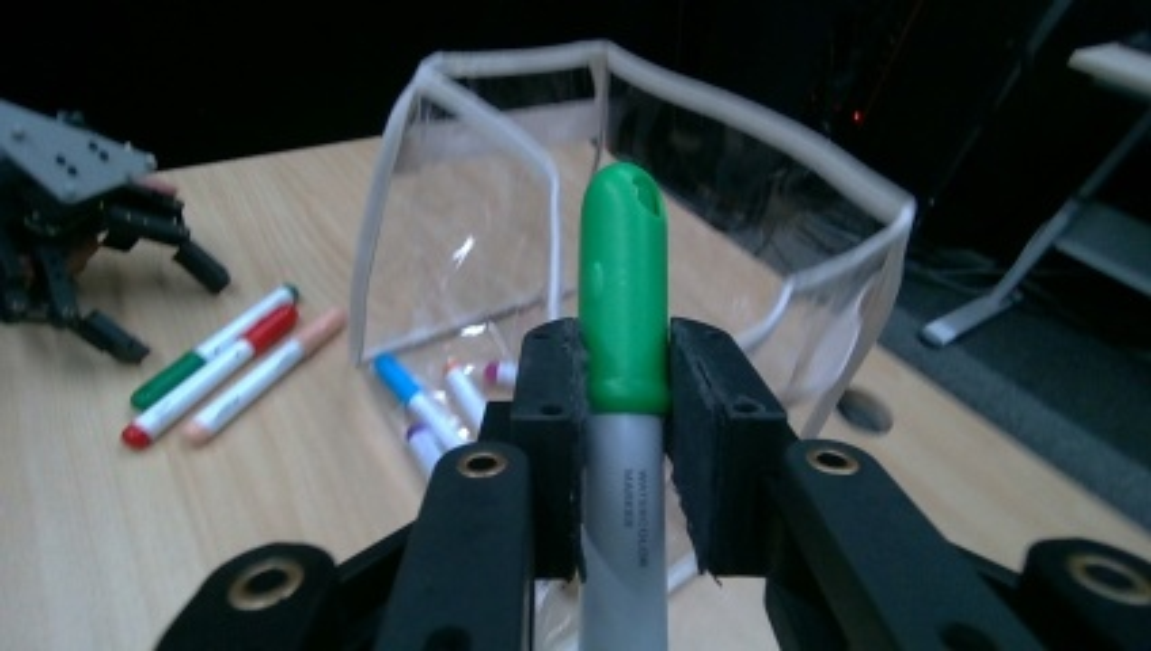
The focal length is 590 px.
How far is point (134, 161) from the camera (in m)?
0.36
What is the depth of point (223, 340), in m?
0.40
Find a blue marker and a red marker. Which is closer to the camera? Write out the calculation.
Blue marker: pixel (424, 408), depth ≈ 37.8 cm
Red marker: pixel (153, 421), depth ≈ 34.3 cm
Depths: 34.3 < 37.8
Answer: red marker
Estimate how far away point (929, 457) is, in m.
0.44
